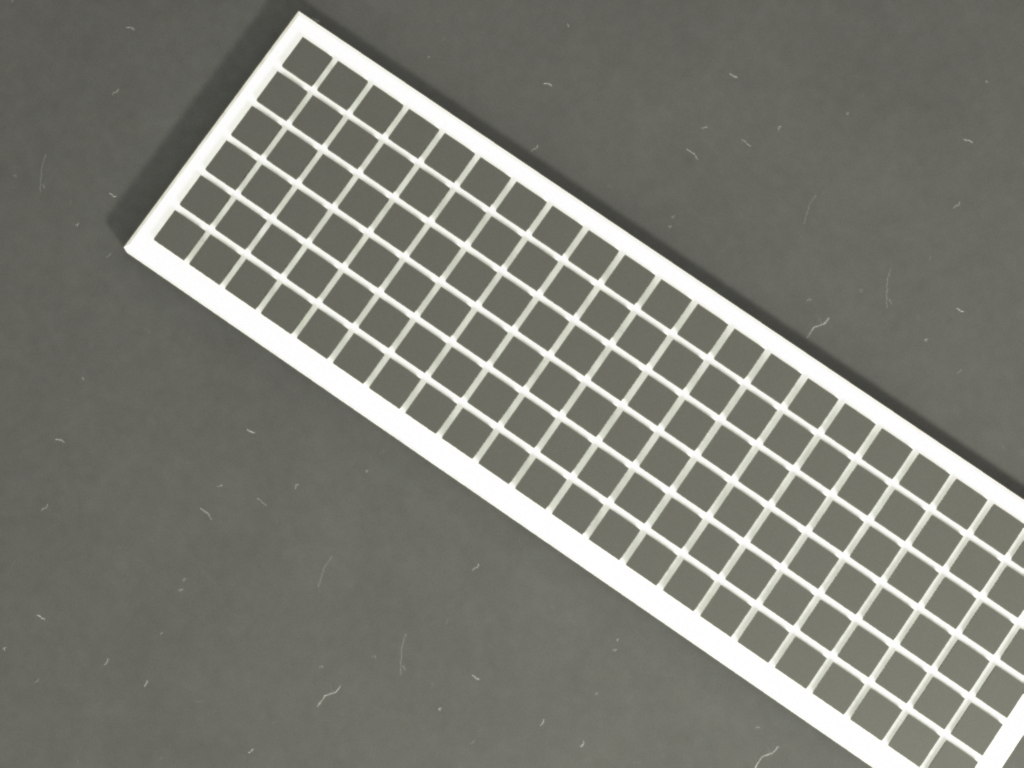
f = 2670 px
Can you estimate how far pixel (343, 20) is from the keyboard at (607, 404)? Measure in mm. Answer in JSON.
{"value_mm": 212}
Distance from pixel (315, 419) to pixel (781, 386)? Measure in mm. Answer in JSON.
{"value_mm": 201}
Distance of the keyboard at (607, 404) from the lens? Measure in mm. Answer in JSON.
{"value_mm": 1141}
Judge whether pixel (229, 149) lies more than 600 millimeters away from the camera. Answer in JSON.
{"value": true}
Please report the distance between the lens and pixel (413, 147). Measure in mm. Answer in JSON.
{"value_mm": 1161}
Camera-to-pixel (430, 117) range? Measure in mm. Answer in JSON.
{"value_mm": 1166}
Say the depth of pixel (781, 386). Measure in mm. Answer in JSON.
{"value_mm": 1143}
